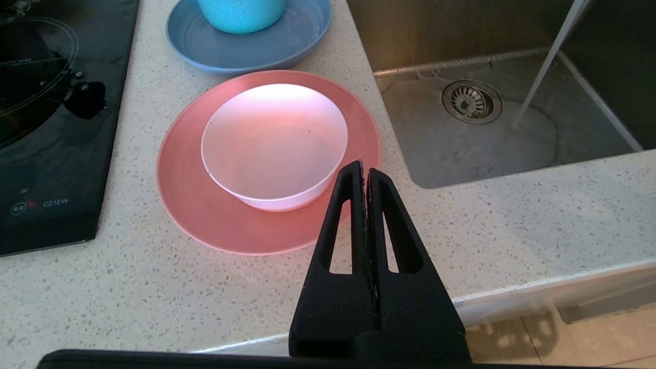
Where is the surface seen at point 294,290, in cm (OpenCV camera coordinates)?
(-2.9, 8.1, 27.8)

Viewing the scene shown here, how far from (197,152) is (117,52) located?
21.5 cm

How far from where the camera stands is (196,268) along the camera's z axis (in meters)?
0.29

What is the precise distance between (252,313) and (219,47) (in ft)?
1.03

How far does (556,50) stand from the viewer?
0.72 m

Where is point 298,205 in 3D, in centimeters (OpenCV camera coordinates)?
(-2.6, 1.1, 28.5)

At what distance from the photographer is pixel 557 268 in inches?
10.99

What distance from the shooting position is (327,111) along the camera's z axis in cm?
29.5

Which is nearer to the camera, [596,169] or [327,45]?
[596,169]

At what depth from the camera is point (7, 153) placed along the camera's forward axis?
0.34m

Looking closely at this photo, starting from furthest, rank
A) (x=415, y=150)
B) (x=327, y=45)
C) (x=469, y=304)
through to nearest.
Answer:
(x=415, y=150) → (x=327, y=45) → (x=469, y=304)

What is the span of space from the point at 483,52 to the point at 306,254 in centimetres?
64.7

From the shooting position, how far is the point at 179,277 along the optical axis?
286 mm

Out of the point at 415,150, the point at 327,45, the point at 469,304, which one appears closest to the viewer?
the point at 469,304

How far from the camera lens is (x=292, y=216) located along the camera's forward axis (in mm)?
292

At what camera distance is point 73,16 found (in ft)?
1.45

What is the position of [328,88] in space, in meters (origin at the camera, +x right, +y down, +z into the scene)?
(-0.001, -0.106, 0.342)

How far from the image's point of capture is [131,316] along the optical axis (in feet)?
0.89

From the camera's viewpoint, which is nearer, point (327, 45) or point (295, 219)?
point (295, 219)

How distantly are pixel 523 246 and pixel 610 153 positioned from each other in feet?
1.52

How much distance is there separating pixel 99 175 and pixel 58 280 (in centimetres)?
10.2

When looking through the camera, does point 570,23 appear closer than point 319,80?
No

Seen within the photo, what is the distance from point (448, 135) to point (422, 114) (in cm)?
6.7
